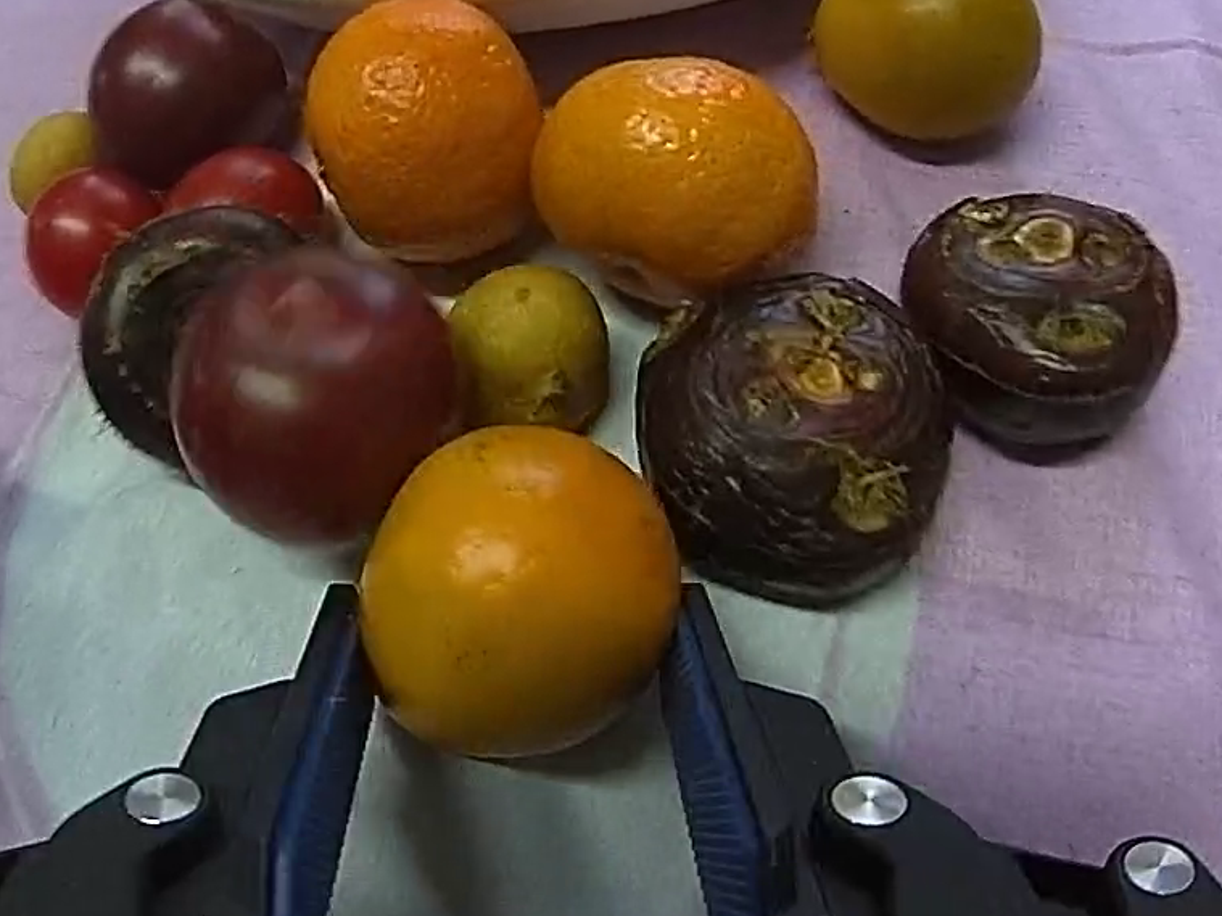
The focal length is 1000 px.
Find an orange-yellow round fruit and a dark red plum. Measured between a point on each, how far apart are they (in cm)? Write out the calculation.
Orange-yellow round fruit: pixel (519, 588), depth ≈ 9.7 cm
Dark red plum: pixel (314, 395), depth ≈ 11.3 cm
Offset in the image plane ≈ 3.0 cm
Depth offset = 11.3 - 9.7 = 1.6 cm
Distance = √(offset in the image plane² + depth offset²) = √(3.0² + 1.6²) = 3.4 cm
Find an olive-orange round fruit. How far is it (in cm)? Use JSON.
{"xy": [929, 37], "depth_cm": 15.0}
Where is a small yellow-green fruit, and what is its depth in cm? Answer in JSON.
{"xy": [532, 346], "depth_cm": 13.6}
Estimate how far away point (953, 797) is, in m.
0.109
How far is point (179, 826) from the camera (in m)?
0.072
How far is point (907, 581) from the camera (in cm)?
12.7
